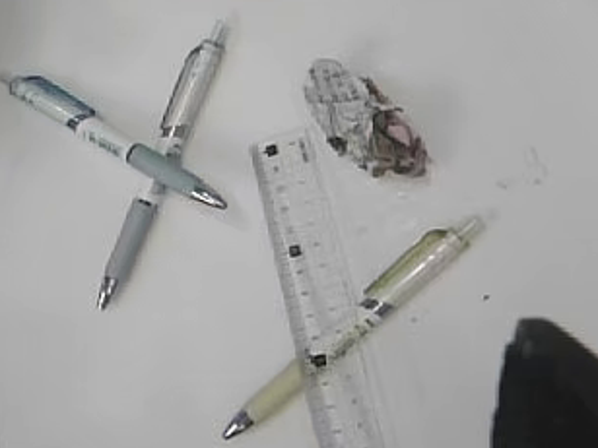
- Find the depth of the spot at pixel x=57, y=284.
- ~18.5 inches.
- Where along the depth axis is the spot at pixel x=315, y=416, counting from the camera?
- ~17.0 inches.
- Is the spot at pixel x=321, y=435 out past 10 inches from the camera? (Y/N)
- Y.
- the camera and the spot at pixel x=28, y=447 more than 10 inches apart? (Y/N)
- Y.
